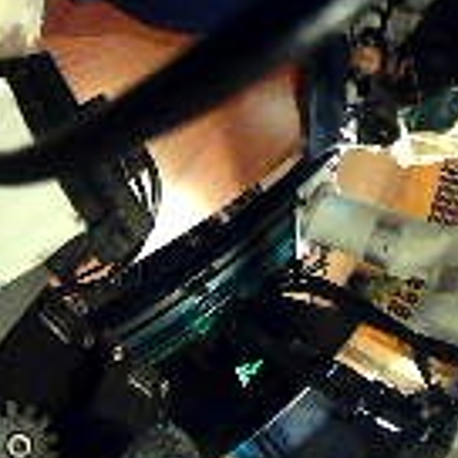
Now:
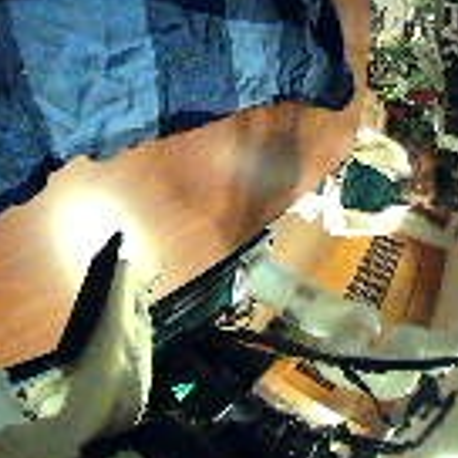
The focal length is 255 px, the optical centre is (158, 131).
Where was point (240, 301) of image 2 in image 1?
[308, 251]
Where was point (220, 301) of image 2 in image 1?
[282, 254]
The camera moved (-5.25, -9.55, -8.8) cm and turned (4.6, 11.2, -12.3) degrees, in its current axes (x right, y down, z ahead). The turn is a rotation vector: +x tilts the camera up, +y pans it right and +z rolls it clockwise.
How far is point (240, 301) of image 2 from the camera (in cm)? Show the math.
Match in image 1: (308, 251)
Lens distortion: too large to triangulate
Estimated depth ≈ 51.8 cm
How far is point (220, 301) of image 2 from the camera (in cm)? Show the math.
Match in image 1: (282, 254)
Lens distortion: too large to triangulate
Estimated depth ≈ 47.7 cm
